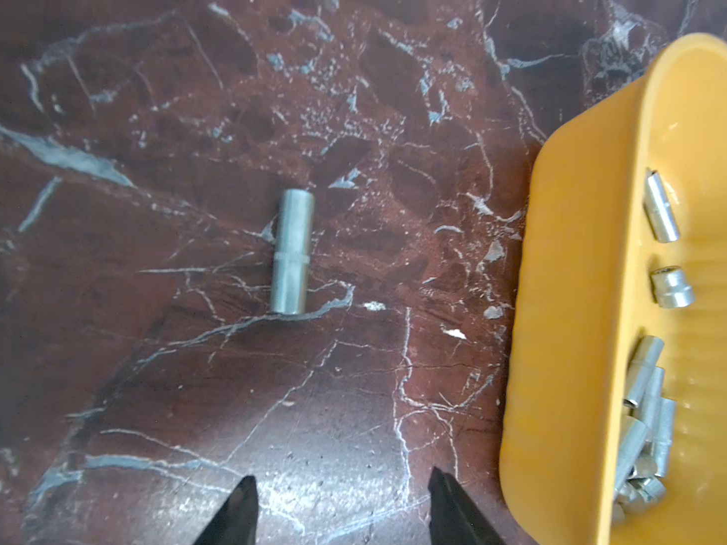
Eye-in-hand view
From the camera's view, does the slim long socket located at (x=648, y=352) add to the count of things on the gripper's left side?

No.

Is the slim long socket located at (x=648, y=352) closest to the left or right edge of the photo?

Right.

